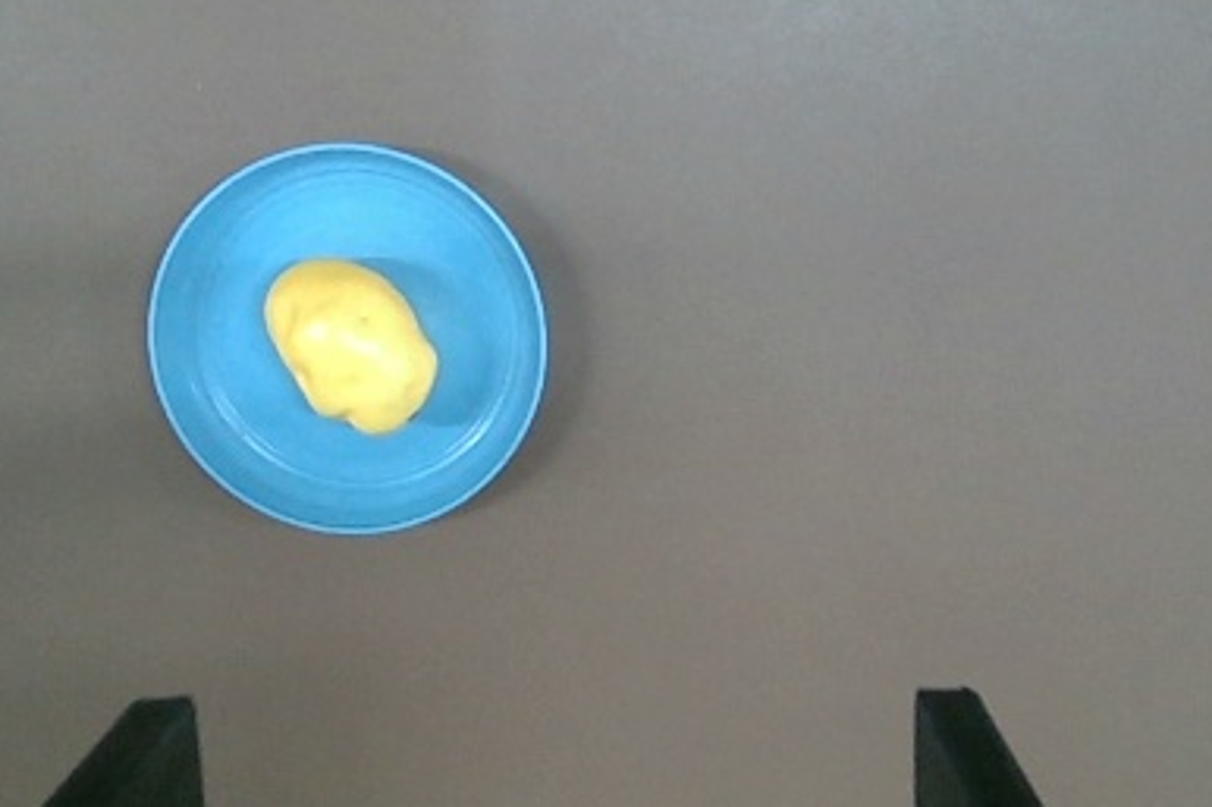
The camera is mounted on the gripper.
**The blue plate seen at x=375, y=205 sits toward which compass direction, east or west, if this photo was taken with the camera level and looking north?**
West.

**If a sorter got both items wrong, which would it have put in the 'small' bin: the yellow potato or the blue plate seen at x=375, y=205?**
The blue plate.

**If told to leave out the wider object, which of the yellow potato or the blue plate seen at x=375, y=205 would you keep?**
The yellow potato.

